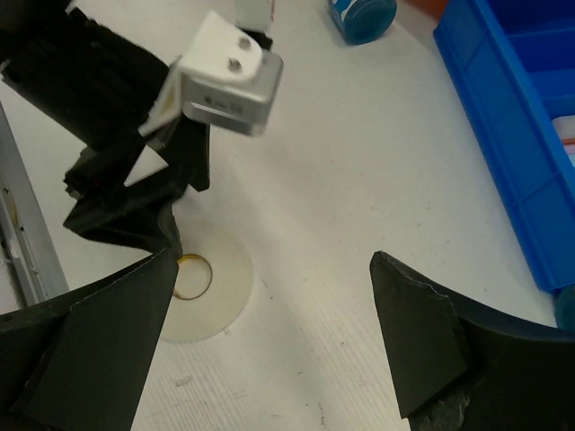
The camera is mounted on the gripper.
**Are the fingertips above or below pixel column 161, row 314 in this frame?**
Above.

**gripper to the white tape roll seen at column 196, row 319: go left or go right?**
left

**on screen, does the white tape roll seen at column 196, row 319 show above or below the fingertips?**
Below.

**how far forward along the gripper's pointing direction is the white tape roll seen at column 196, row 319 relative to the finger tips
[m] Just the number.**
0.045

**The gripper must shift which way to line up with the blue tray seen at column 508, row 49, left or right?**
right

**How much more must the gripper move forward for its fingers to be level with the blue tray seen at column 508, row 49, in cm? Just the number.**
24.2

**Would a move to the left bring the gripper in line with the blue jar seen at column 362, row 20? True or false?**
False.

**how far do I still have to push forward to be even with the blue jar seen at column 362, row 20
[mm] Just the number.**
352

